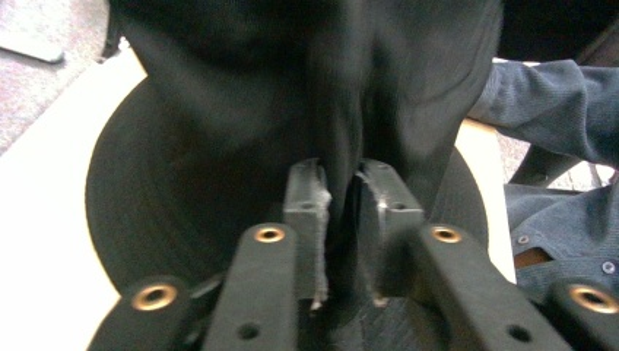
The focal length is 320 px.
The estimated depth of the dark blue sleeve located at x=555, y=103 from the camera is 44.3 centimetres.
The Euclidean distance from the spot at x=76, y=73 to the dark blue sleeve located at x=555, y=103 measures 152.9 centimetres.
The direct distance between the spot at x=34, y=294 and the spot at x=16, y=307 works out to 1.5 centimetres.
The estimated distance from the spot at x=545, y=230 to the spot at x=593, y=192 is 10.0 centimetres.
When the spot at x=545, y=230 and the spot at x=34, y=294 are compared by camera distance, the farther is the spot at x=545, y=230.
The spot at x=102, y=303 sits 29.4 centimetres from the camera.
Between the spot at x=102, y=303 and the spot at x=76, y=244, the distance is 7.0 centimetres.
